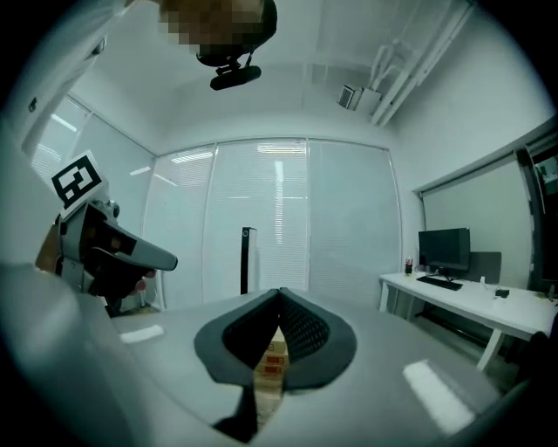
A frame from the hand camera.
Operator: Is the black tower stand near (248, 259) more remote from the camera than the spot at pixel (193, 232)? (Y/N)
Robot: N
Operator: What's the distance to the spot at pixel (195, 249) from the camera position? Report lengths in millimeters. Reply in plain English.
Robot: The spot at pixel (195, 249) appears at a camera distance of 1387 mm.
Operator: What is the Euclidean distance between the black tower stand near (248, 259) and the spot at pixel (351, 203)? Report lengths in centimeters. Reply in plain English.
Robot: The 3D distance between the black tower stand near (248, 259) and the spot at pixel (351, 203) comes to 120.5 cm.
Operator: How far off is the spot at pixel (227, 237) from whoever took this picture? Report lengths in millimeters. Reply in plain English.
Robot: The estimated depth of the spot at pixel (227, 237) from the camera is 1377 mm.
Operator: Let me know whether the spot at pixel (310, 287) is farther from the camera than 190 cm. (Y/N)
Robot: N
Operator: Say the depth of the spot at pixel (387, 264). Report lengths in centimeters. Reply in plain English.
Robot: The camera sees the spot at pixel (387, 264) at a depth of 123.4 cm.
